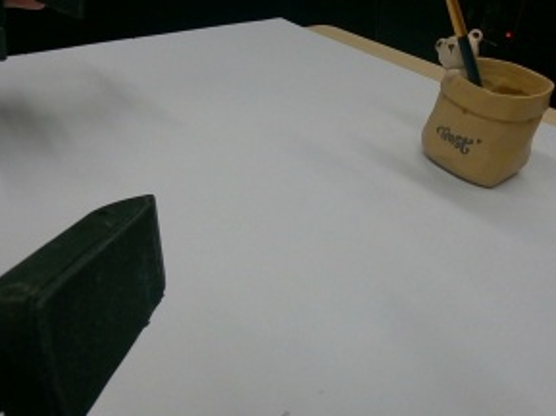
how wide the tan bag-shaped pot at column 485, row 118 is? 2.8 in.
